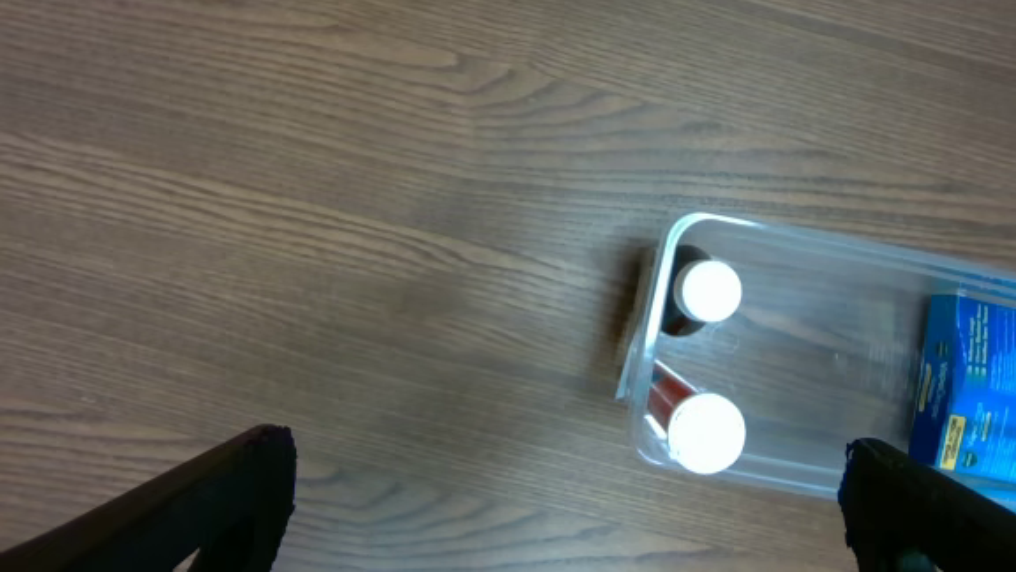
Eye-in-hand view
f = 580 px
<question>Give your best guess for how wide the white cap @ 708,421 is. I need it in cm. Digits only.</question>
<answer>3.4</answer>
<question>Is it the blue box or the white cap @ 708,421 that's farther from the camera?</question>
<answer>blue box</answer>
